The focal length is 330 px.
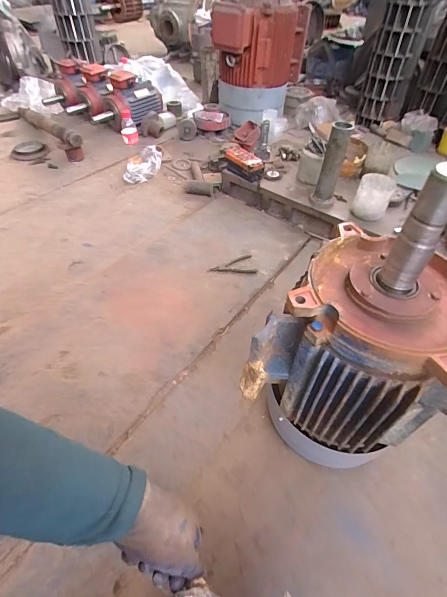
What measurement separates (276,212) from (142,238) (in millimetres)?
503

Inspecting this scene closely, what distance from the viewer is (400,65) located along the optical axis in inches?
62.02

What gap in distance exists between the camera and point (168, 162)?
144.1 cm

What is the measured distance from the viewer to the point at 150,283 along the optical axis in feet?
3.074

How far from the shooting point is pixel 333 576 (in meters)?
0.516

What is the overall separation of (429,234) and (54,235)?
41.81 inches

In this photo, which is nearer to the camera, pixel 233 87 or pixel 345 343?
pixel 345 343

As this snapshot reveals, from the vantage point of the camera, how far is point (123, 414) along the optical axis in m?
0.682

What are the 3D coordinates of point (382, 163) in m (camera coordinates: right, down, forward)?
(0.570, -0.485, 1.177)

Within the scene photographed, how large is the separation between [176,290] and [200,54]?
6.306 feet

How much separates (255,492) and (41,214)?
1.095 metres

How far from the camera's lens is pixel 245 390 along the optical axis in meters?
0.565

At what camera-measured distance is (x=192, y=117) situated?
5.410ft

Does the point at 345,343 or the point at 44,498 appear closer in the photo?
the point at 44,498

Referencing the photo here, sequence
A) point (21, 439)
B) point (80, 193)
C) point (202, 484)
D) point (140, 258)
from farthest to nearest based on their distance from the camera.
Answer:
point (80, 193) → point (140, 258) → point (202, 484) → point (21, 439)

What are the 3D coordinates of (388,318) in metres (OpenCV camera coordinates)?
(0.199, 0.025, 0.395)

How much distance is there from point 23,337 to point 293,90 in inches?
73.43

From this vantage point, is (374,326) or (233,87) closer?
(374,326)

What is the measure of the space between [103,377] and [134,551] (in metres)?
0.437

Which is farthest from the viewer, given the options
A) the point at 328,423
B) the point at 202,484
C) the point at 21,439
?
the point at 202,484

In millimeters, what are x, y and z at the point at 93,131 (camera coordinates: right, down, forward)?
(-641, -822, 1616)

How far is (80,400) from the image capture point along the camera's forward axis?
69.5cm

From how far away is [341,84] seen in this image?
2.340m
